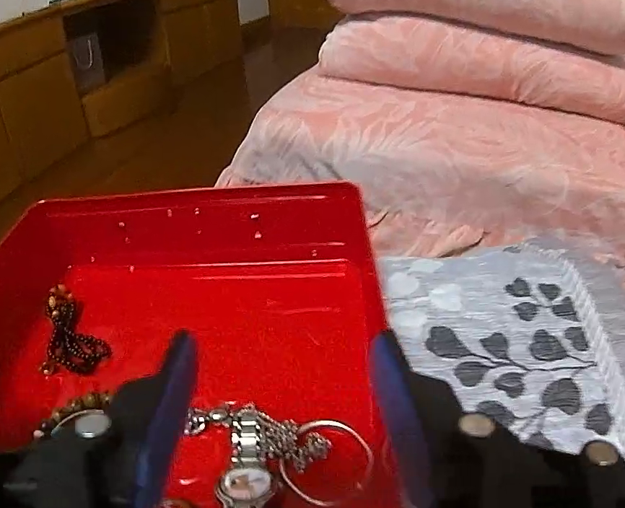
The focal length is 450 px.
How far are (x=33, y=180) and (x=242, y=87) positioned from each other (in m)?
1.170

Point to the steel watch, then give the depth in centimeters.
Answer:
[244, 472], 19.2 centimeters

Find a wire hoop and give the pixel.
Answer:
(334, 454)

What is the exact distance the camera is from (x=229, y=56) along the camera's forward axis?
8.077 ft

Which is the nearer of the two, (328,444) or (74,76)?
(328,444)

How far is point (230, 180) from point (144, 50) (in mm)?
1661

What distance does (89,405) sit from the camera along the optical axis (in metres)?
0.220

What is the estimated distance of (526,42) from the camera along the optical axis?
0.647 m

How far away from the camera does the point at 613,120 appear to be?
0.653m

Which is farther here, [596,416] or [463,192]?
[463,192]

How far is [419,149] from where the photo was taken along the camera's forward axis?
61.5 cm

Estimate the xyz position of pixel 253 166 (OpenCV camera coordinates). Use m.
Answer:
(-0.095, -0.143, 0.709)

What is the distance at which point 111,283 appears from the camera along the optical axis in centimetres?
31.8

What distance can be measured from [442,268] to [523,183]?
1.107 feet

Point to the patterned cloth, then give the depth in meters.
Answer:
(536,338), 0.257 meters

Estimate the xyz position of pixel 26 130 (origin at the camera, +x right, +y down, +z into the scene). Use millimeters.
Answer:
(-1046, -447, 1335)

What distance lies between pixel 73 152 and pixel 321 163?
140.3 cm

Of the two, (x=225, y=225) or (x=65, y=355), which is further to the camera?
(x=225, y=225)

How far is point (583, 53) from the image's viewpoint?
24.71 inches

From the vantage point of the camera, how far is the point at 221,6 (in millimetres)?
2272
